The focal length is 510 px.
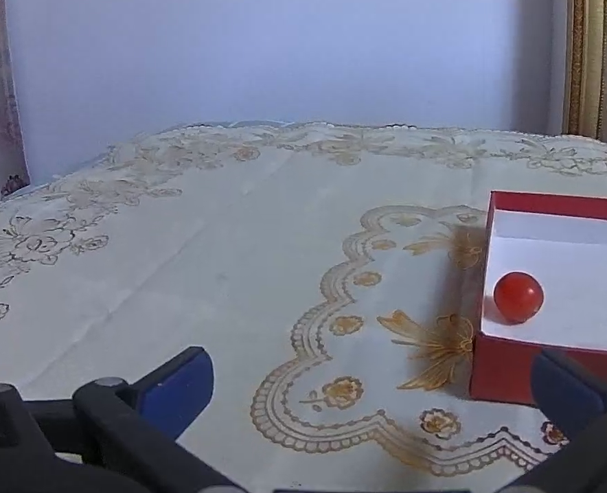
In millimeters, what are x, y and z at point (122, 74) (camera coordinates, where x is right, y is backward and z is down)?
(-402, -1023, -365)

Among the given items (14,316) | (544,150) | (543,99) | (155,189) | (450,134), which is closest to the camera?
(14,316)

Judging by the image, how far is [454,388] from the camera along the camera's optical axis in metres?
0.22

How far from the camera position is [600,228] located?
0.32 metres

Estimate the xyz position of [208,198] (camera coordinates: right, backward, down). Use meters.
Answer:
(-0.090, -0.478, -0.044)

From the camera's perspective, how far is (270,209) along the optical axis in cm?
43.8

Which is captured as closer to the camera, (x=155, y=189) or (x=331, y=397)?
(x=331, y=397)

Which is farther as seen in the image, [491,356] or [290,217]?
[290,217]

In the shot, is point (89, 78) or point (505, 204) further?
point (89, 78)

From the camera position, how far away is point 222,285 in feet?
1.06

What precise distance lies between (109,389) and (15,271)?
318mm

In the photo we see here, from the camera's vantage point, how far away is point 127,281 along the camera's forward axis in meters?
0.34

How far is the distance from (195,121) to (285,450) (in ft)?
3.08

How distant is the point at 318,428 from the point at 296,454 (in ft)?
0.06

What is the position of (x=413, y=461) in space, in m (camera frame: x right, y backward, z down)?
(0.040, -0.181, 0.083)

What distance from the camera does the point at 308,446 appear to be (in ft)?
0.64

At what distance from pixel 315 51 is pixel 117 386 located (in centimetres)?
93.7

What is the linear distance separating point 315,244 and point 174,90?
0.78 metres

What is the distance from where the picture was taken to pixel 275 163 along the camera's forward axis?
1.856ft

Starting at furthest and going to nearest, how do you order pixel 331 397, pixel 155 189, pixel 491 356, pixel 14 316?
1. pixel 155 189
2. pixel 14 316
3. pixel 331 397
4. pixel 491 356

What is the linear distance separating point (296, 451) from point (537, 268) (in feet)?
0.66

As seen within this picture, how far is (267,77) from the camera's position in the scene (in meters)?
0.98

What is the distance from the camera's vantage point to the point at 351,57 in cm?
93.6
